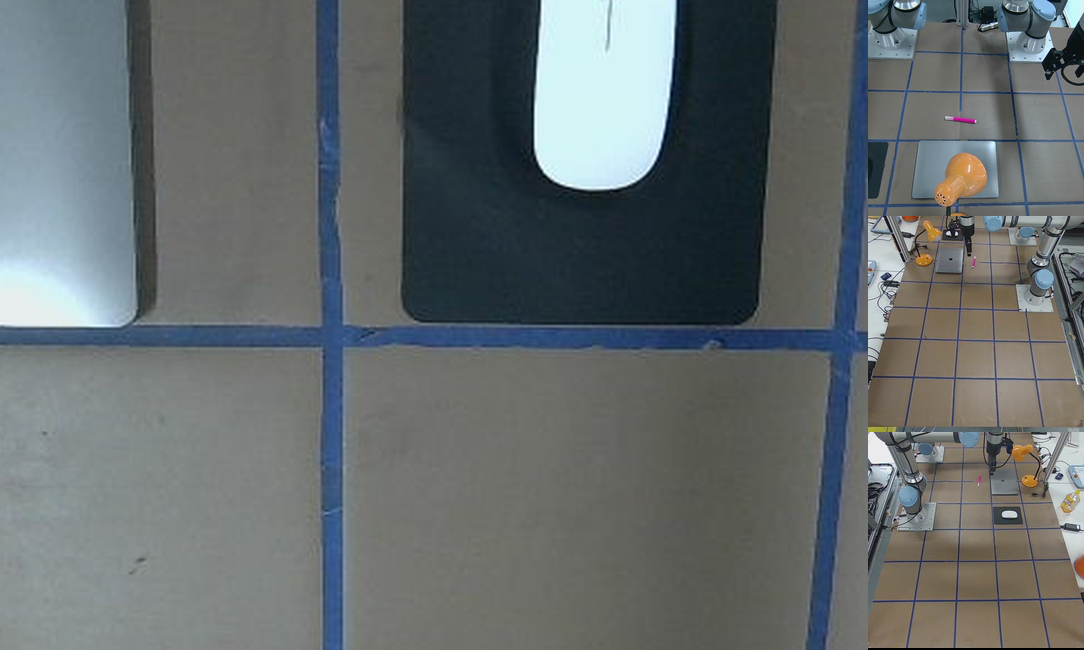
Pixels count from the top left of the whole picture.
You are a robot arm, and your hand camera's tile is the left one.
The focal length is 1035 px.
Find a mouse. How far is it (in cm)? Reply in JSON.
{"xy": [606, 54], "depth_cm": 44.3}
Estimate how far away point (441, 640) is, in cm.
51.2
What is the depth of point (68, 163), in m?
0.464
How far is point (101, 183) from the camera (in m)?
0.465
